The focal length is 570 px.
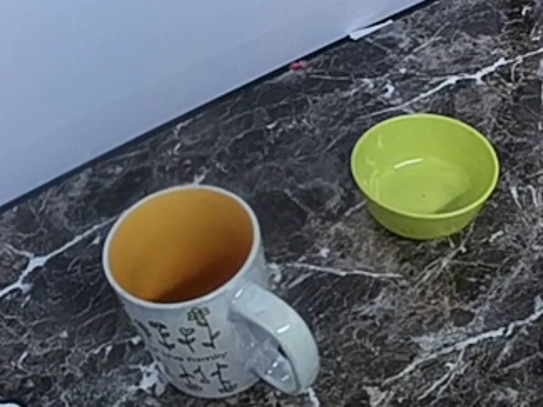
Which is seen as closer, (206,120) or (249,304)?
(249,304)

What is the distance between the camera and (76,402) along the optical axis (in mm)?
372

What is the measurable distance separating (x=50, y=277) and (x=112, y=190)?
106 millimetres

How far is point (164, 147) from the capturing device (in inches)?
21.82

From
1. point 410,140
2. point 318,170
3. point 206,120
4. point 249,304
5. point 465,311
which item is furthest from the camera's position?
point 206,120

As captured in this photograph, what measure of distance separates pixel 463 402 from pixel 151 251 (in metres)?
0.222

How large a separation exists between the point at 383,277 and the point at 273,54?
32.1 centimetres

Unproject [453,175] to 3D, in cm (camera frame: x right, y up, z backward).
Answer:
(15.0, 2.1, -45.5)

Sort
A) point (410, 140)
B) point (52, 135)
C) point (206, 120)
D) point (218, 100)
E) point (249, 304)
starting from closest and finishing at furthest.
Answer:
point (249, 304)
point (410, 140)
point (52, 135)
point (206, 120)
point (218, 100)

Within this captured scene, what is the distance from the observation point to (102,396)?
37.5cm

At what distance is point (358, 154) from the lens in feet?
1.445

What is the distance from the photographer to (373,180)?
0.456 meters

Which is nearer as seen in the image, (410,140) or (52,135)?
(410,140)

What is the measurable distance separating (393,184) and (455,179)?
2.03 inches

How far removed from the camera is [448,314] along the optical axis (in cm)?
38.9

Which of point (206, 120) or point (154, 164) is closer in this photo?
point (154, 164)

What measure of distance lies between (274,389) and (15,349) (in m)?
0.203

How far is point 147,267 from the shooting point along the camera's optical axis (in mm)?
346

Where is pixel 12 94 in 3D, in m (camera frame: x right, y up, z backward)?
(-0.239, 0.100, -0.487)

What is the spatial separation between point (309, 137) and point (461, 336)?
0.795ft

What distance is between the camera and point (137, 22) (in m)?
0.520

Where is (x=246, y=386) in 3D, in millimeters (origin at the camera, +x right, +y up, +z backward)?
(-15, -118, -358)

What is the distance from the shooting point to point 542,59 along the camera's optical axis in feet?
1.904
